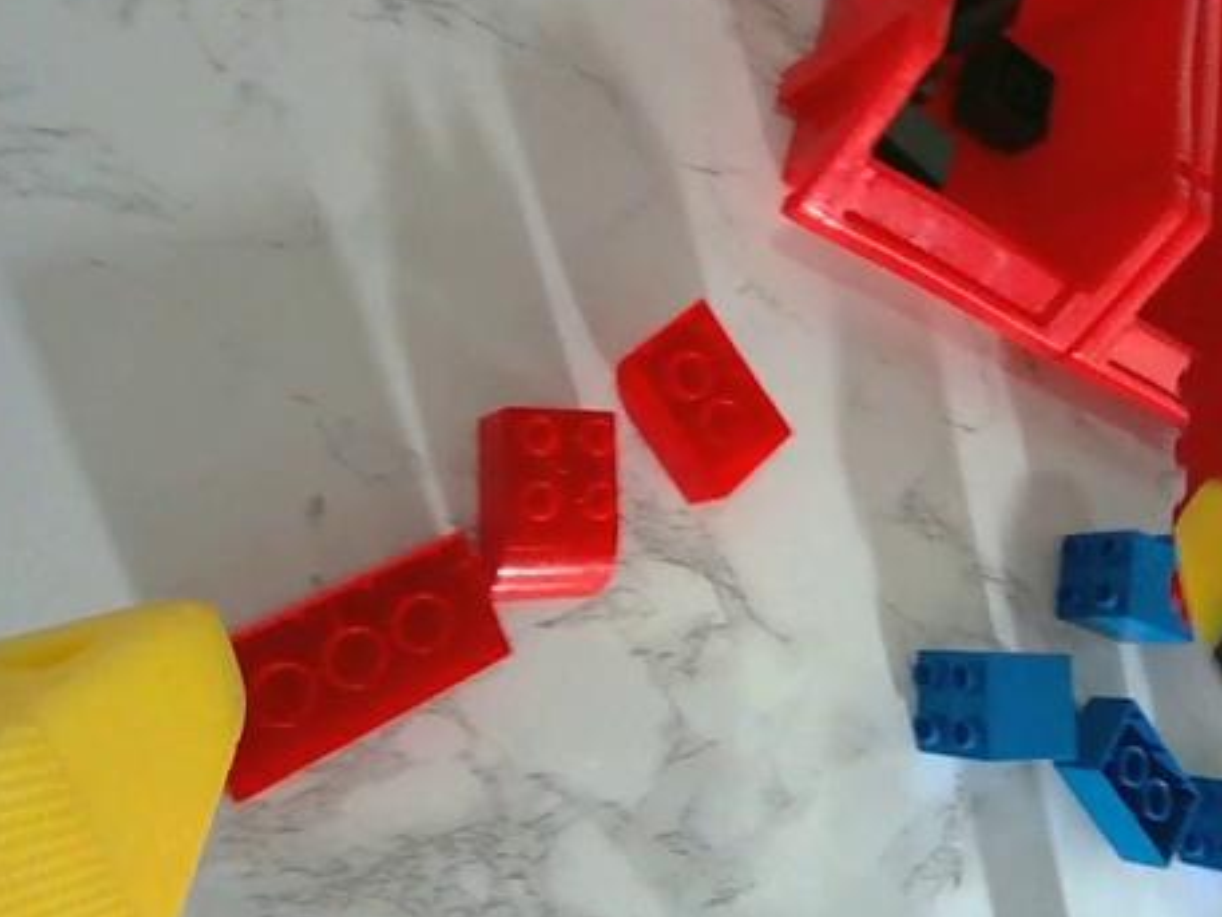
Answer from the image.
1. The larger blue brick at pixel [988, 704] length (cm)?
4.9 centimeters
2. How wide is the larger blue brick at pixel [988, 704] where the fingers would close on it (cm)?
3.1 centimeters
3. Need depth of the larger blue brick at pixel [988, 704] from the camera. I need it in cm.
31.2 centimeters
